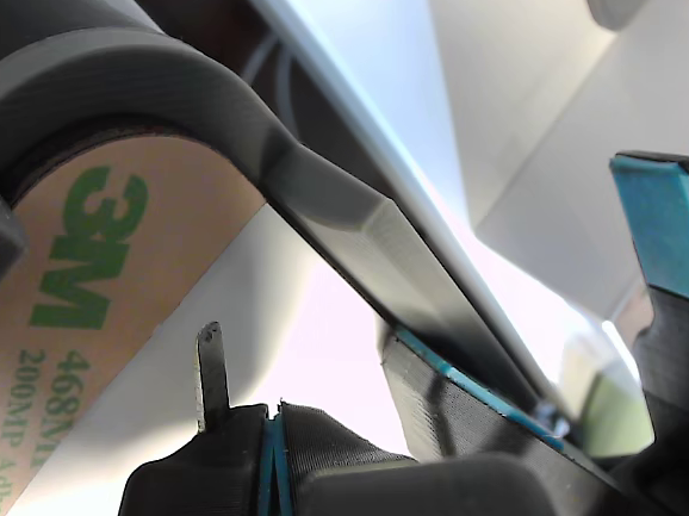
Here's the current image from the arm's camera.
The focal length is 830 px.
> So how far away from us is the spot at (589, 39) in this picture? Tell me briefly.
Maybe 32.2 centimetres.
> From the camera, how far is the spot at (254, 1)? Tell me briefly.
It's roughly 22.0 centimetres from the lens.
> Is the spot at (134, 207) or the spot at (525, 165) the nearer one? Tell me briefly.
The spot at (134, 207) is nearer.
